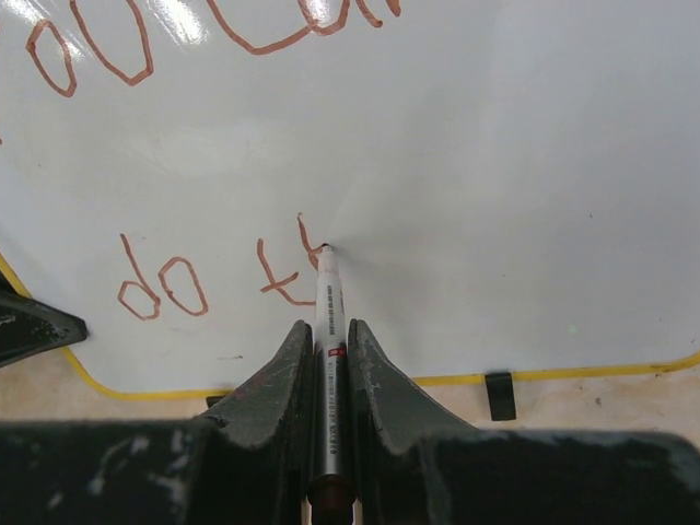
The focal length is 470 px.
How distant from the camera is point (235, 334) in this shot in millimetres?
255

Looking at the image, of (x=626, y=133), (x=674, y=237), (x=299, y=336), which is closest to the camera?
(x=299, y=336)

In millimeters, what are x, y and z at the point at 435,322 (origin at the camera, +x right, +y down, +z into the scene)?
(42, 29, 231)

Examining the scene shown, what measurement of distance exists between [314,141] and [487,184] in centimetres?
7.1

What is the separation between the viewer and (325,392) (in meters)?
0.106

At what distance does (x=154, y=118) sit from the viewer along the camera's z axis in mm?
192

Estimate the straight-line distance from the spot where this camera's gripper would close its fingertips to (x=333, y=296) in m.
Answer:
0.013

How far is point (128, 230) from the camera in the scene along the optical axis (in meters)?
0.226

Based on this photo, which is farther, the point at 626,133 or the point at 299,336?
the point at 626,133

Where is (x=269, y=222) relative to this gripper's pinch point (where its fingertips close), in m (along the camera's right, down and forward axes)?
(-0.032, -0.039, 0.064)

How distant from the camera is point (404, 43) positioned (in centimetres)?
16.3

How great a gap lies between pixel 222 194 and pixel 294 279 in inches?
2.07

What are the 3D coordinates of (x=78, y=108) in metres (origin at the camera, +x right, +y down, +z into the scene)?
(-0.112, -0.063, 0.193)

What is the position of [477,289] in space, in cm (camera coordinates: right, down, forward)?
(5.8, 1.2, 21.7)

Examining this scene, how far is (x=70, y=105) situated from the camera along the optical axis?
7.60 inches

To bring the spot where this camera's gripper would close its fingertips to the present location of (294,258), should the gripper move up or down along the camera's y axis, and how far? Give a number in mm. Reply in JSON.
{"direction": "up", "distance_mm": 23}

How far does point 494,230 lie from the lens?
0.653 ft

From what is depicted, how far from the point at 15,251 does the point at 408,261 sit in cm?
20.2

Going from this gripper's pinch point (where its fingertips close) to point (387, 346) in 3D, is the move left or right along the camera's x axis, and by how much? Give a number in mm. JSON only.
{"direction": "right", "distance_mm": 24}

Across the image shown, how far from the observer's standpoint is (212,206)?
21.2cm

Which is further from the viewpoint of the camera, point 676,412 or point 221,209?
point 676,412

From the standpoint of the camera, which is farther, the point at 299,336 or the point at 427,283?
the point at 427,283

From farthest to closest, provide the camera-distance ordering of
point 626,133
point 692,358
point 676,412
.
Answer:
point 676,412, point 692,358, point 626,133

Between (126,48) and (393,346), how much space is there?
0.176 metres

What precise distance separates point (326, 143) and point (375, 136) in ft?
0.065

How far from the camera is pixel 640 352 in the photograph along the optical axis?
22.4cm
